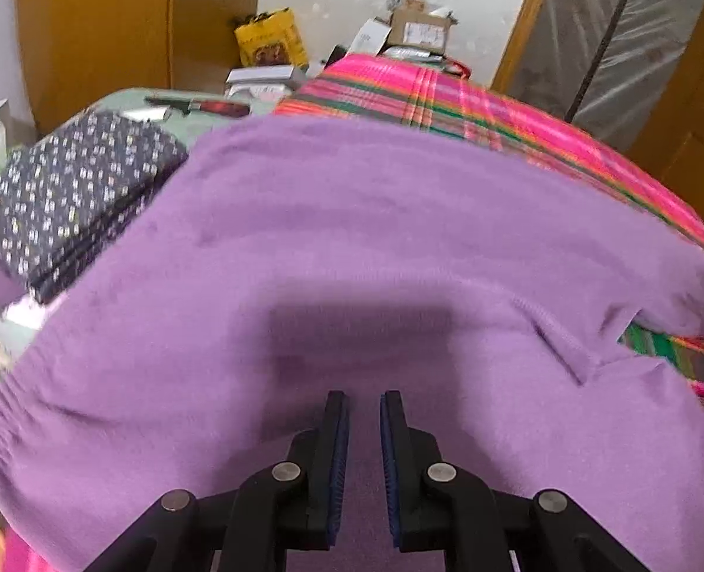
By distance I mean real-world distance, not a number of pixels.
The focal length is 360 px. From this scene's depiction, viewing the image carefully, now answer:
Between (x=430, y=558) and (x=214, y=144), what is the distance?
10.83 inches

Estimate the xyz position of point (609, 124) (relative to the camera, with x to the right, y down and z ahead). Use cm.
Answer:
(122.5, -80.5, 128.8)

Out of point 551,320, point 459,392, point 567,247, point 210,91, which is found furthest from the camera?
point 210,91

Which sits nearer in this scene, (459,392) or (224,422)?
(224,422)

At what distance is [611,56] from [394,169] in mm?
1675

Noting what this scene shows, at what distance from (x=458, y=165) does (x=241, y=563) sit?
0.917ft

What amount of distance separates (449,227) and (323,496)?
181 millimetres

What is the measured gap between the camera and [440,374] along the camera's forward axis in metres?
0.15

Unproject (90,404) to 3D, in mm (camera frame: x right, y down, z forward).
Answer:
(-105, 45, 111)

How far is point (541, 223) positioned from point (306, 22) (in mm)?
1326

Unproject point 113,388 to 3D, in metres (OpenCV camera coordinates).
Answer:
(-0.091, 0.037, 0.112)

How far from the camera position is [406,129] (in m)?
0.29

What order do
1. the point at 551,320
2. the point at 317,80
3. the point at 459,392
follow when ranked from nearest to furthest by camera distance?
the point at 459,392 → the point at 551,320 → the point at 317,80

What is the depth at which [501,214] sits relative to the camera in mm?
237

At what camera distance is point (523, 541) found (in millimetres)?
57

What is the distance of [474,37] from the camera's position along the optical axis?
3.335 feet

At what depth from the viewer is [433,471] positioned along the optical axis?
7.3 centimetres

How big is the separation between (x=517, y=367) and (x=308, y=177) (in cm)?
16.5

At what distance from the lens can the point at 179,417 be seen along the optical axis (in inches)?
4.29

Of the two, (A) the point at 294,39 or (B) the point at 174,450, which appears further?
(A) the point at 294,39

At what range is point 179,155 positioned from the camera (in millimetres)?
353

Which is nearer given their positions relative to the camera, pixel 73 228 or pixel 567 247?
pixel 567 247

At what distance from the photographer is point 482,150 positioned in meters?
0.29
